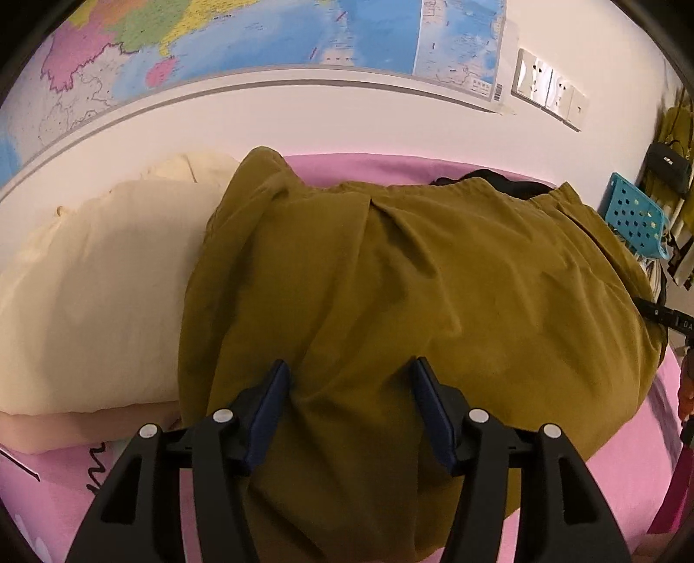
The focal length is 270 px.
Prompt: Find the distance between point <528, 275> and the camera. Tell me briefly.
Response: Approximately 150 mm.

Prompt: How much further from the lens than point <557, 292> is point <375, 106>? Tell me briefly.
Response: Roughly 88 mm.

Prompt: Looking at this photo, what's the depth of point <431, 252>? Tell me briefly.
Response: 148 mm or so.

